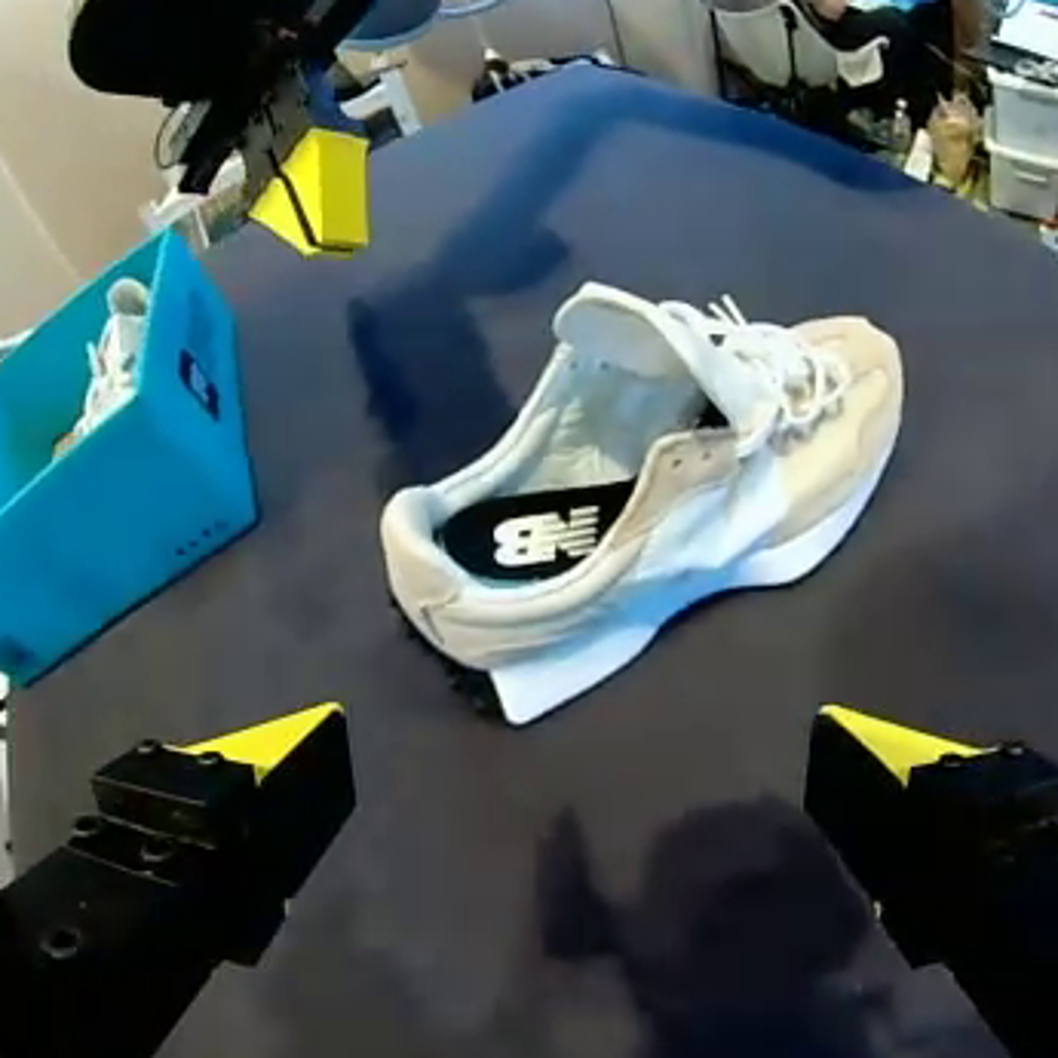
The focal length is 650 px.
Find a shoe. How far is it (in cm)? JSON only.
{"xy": [654, 486], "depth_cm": 23.9}
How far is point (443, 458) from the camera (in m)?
0.424
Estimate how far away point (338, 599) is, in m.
0.371
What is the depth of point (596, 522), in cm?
29.3
